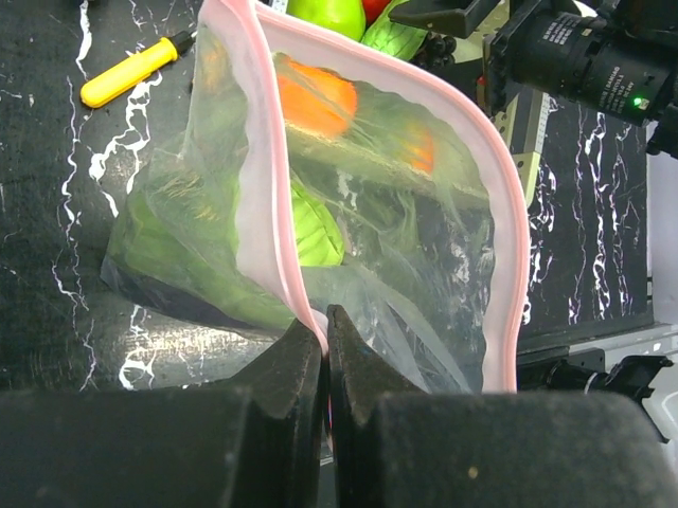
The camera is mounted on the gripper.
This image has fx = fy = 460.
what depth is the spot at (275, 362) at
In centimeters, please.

9

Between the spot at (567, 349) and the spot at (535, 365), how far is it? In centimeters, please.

7

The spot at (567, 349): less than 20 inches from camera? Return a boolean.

False

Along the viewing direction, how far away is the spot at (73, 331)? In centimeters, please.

35

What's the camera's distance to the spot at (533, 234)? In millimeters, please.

589

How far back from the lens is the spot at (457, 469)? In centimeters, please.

3

